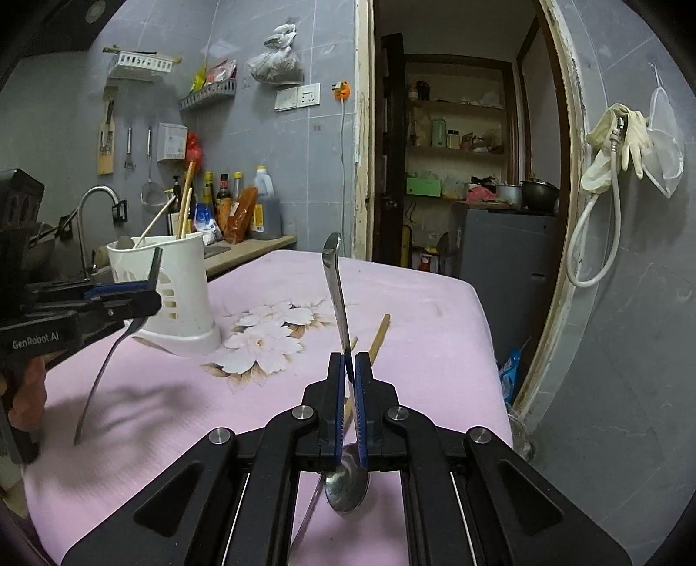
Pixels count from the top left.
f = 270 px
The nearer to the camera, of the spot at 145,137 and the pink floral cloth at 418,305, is the pink floral cloth at 418,305.
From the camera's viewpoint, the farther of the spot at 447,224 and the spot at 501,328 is the spot at 447,224.
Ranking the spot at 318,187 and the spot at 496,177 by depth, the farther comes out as the spot at 496,177.
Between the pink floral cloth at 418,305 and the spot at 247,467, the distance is 357 mm.
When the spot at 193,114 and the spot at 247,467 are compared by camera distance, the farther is the spot at 193,114.
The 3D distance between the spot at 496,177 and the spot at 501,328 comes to 1254 mm.
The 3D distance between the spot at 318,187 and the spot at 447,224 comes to 1393 mm.
